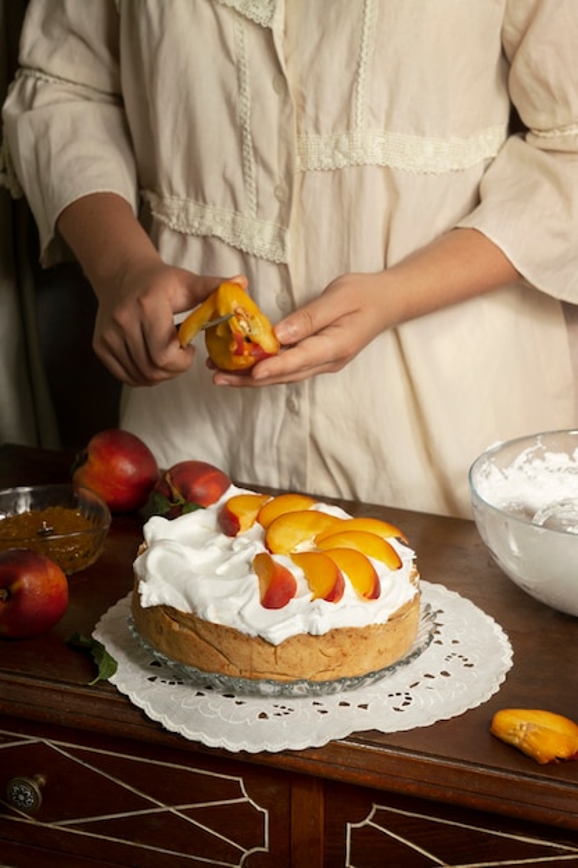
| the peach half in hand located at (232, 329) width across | 0.2 feet |
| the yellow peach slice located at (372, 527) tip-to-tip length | 0.2 feet |
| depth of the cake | 4.8 feet |
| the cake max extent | 0.7 feet |
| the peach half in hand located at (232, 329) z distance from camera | 5.6 feet |
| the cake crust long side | 0.7 feet |
